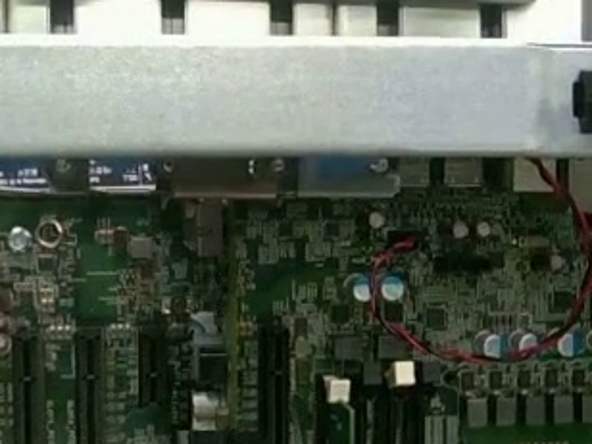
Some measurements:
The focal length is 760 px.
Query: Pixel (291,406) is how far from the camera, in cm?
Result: 26.1 centimetres.
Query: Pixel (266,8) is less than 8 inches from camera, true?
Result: No.
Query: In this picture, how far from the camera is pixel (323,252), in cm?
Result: 26.3 centimetres.
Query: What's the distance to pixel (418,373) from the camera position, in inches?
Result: 9.9 inches.
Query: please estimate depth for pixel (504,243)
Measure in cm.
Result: 27.4 centimetres.
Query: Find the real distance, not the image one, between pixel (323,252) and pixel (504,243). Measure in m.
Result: 0.064 metres.
